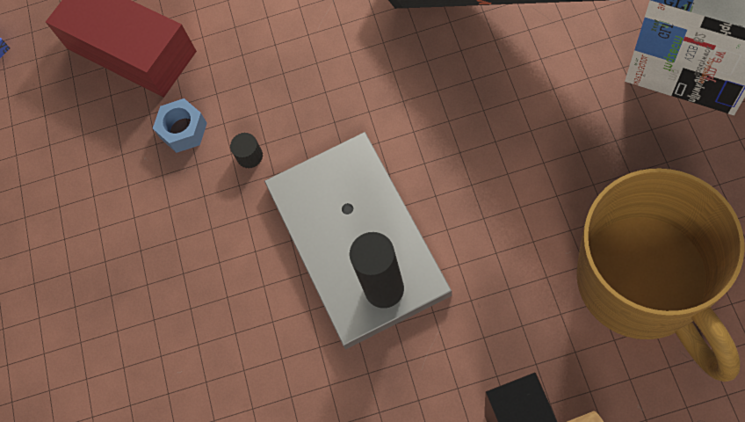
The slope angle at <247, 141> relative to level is 0°.
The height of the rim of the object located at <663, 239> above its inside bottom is 5.6 centimetres.
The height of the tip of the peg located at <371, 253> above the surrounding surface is 6.0 centimetres.
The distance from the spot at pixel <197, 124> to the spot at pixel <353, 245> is 15.1 centimetres.
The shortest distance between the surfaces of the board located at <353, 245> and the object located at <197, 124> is 5.1 centimetres.
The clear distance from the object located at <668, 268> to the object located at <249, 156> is 18.8 centimetres.
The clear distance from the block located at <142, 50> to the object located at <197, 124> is 1.4 centimetres.
